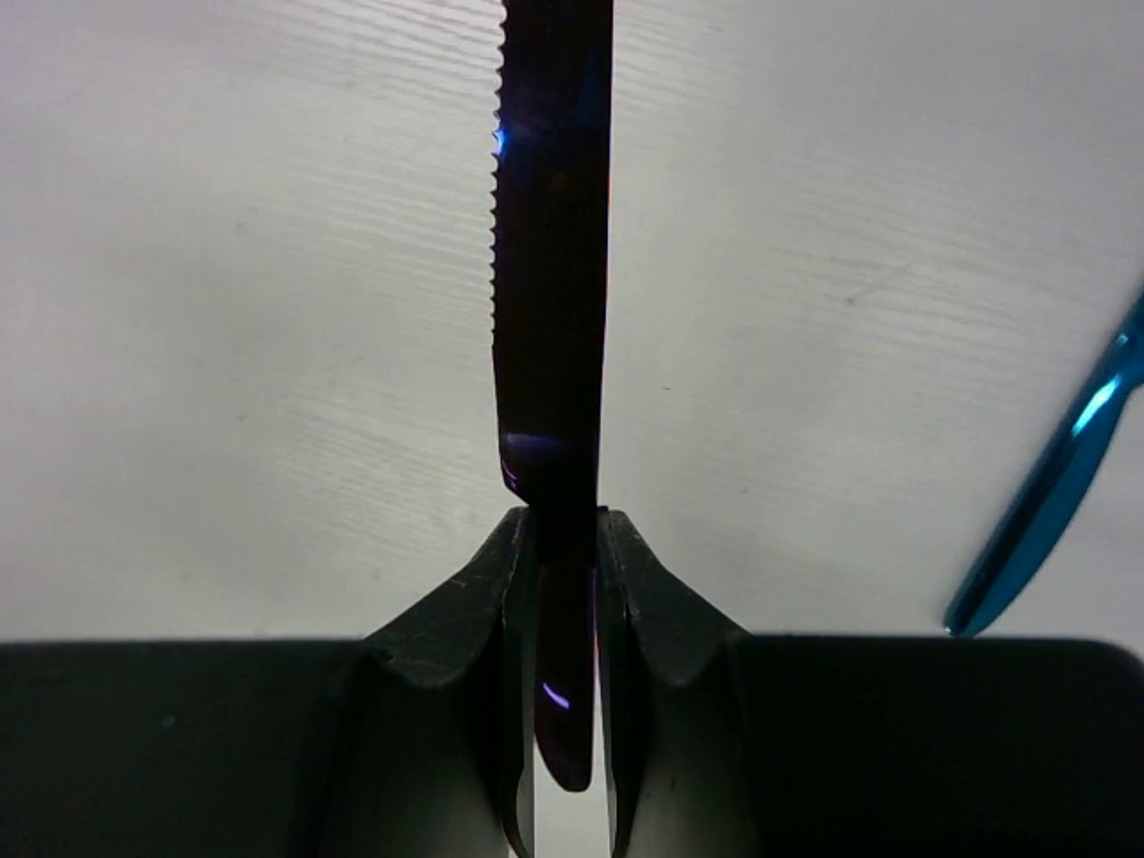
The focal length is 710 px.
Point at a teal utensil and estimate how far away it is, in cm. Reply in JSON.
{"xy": [1055, 474], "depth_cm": 21.6}
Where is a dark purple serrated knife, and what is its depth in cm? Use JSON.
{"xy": [551, 269], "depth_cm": 11.9}
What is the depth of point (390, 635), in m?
0.081
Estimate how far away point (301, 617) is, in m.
0.273
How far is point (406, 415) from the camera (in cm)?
24.7
